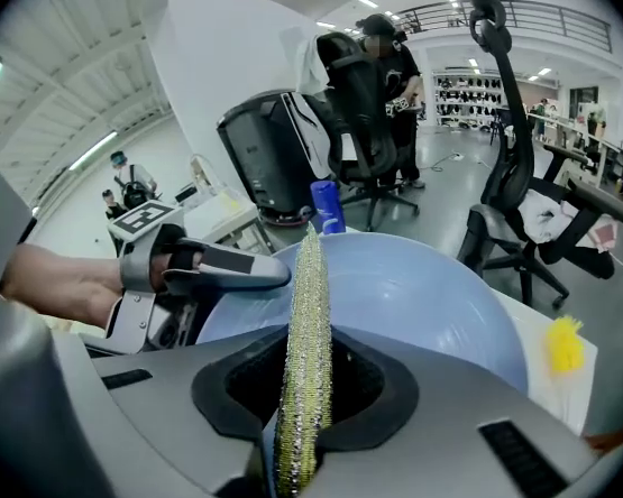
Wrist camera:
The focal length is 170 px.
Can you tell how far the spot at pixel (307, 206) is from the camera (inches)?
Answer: 56 inches
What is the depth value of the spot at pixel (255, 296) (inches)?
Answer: 6 inches
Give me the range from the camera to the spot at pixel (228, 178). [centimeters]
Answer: 140 centimeters
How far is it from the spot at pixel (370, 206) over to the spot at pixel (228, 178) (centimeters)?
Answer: 127 centimeters
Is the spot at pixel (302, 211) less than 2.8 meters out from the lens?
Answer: yes
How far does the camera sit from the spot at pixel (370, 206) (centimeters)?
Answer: 118 centimeters
